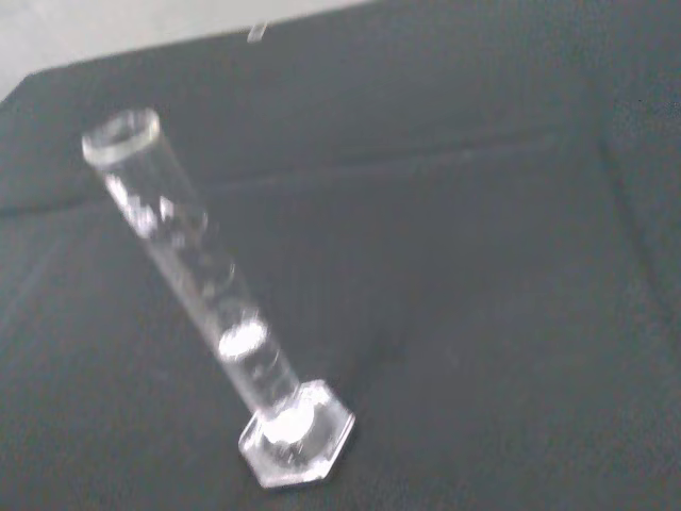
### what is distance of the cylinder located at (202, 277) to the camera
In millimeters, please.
257 mm

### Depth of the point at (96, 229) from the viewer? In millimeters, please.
555 mm

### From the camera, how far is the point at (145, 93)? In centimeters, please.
74.3 cm

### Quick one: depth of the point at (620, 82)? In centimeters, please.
52.2 cm

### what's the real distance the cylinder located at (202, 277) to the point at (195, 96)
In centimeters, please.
49.1 cm

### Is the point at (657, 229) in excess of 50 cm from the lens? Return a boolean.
false

